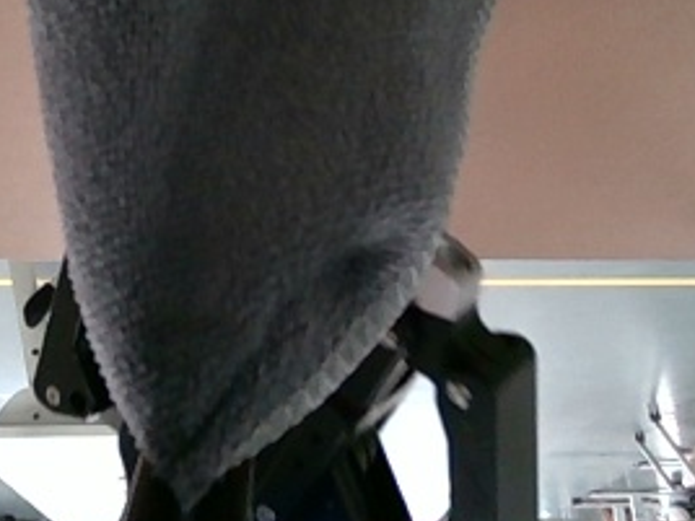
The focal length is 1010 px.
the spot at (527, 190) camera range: 1.12 m
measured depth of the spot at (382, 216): 0.16 m
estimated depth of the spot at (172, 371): 0.15 m
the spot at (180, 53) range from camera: 0.15 m
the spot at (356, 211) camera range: 0.16 m
